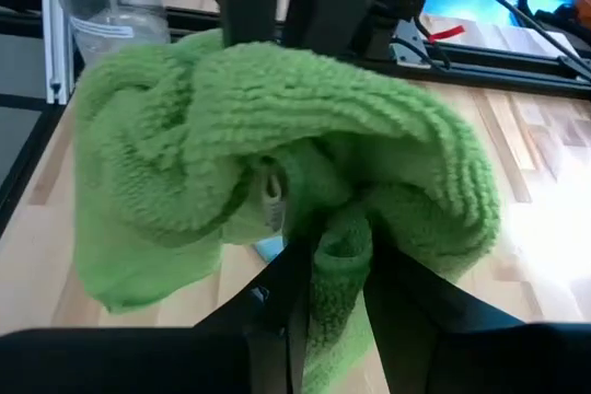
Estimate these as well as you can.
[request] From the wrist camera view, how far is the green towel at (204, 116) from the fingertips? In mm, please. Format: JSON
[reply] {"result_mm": 60}
